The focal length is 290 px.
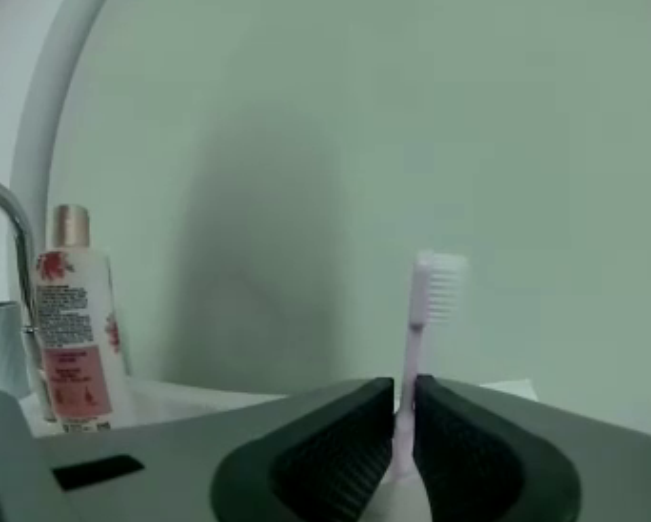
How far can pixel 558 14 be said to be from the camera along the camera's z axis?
0.251m

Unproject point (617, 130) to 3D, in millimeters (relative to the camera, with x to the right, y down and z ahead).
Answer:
(370, -169, 226)

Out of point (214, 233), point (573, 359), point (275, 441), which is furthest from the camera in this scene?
point (214, 233)

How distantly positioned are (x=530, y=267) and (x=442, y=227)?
10.8 centimetres

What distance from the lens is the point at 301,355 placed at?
319 mm

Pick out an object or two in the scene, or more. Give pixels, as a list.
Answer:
- toothbrush (436,286)

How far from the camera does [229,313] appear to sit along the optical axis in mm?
346

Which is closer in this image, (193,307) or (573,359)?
(573,359)

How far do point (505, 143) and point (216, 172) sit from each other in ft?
1.181

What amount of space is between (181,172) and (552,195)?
473mm

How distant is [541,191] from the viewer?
0.841 feet

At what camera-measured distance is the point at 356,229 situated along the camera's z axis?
31.1 cm

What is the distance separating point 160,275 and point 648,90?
29.62 inches

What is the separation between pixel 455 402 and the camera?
0.269ft

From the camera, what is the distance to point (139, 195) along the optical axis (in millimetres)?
402

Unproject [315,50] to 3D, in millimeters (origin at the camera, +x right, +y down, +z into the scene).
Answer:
(-29, -287, 346)

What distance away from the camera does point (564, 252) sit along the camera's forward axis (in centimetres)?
24.6

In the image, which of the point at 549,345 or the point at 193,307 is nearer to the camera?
the point at 549,345
